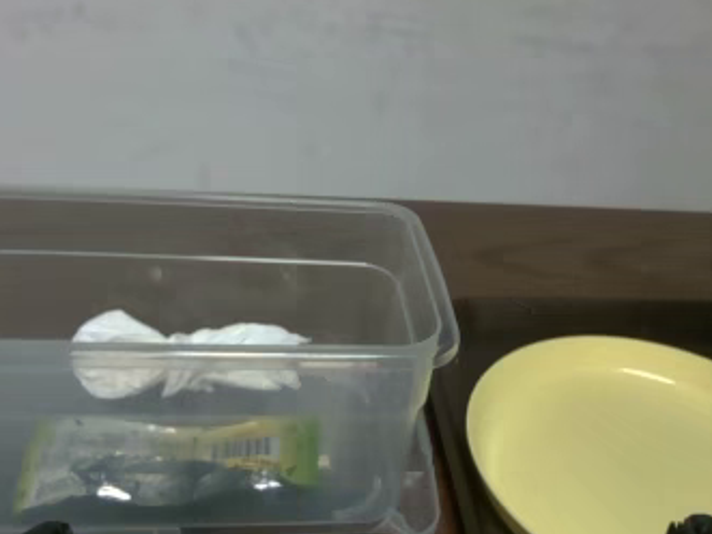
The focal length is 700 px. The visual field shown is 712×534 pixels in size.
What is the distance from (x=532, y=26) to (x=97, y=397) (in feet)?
1.495

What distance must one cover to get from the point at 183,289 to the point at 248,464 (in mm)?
119

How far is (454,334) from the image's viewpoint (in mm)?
259

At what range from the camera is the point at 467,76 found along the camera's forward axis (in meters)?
0.579

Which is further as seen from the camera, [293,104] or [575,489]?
[293,104]

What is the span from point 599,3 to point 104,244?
1.396 feet

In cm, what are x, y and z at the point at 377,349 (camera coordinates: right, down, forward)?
(0.8, 3.0, 25.1)

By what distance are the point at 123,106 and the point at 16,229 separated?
0.250 metres

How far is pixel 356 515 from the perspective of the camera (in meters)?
0.295

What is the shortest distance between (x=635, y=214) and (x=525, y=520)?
1.336 feet

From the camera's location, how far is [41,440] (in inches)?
10.48

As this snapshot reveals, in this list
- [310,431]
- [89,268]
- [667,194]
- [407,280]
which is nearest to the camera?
[310,431]

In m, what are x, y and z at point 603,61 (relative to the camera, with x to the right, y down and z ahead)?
(0.204, -0.168, 0.579)

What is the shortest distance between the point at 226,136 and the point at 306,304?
0.858 feet

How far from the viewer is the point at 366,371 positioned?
256 millimetres

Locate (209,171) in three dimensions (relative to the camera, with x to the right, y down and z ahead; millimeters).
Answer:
(-124, -81, 603)

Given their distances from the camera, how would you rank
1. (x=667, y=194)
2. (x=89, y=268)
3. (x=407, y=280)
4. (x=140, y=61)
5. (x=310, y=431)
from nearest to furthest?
(x=310, y=431) < (x=407, y=280) < (x=89, y=268) < (x=140, y=61) < (x=667, y=194)

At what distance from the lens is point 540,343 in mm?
390

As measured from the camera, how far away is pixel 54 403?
0.255m

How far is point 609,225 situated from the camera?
23.73 inches

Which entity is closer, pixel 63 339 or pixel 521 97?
pixel 63 339

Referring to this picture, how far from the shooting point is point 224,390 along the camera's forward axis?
0.258 meters

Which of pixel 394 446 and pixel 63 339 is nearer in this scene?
pixel 394 446
